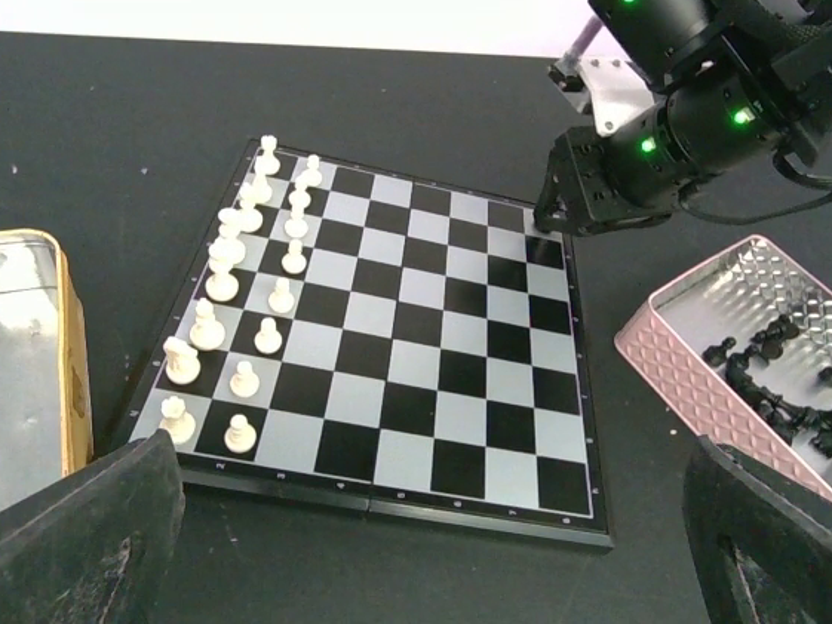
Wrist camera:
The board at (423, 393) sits 10.4 inches from the gripper's fingertips.
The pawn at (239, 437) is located 9.5 inches from the end effector's fingertips.
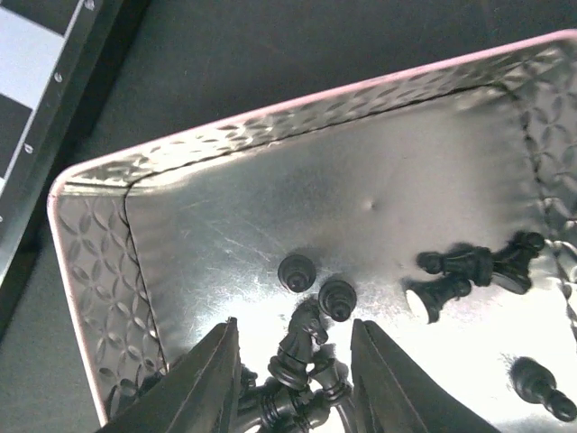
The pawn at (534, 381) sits 4.2 inches from the gripper's fingertips.
